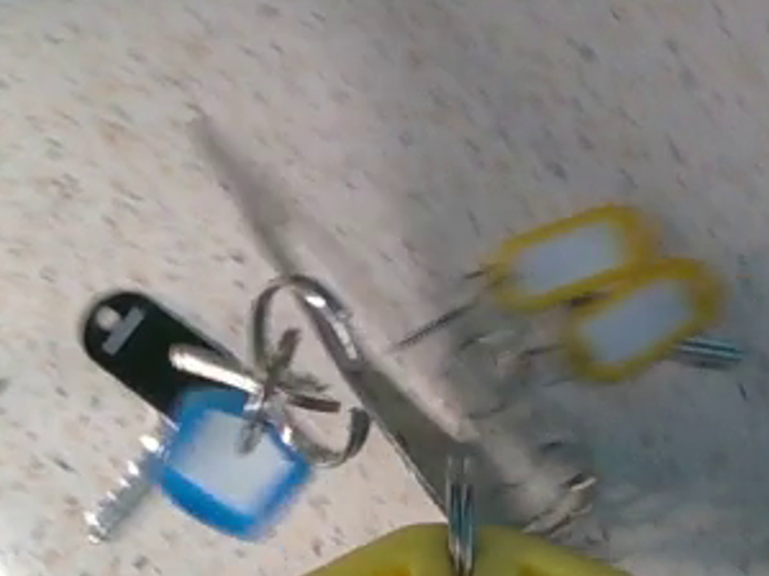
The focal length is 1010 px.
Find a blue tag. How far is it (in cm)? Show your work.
Pixel: (234, 490)
Edge pixels: (176, 422), (283, 510)
Size in the image = √((283 - 176)² + (510 - 422)²) = 139 px
Physical size ≈ 3.7 cm
Distance from the camera = focal length × physical size / size in the image = 1010 × 3.7 / 139 = 26.9 cm
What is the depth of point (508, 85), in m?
0.30
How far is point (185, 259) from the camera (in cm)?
28.2
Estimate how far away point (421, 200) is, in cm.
28.9
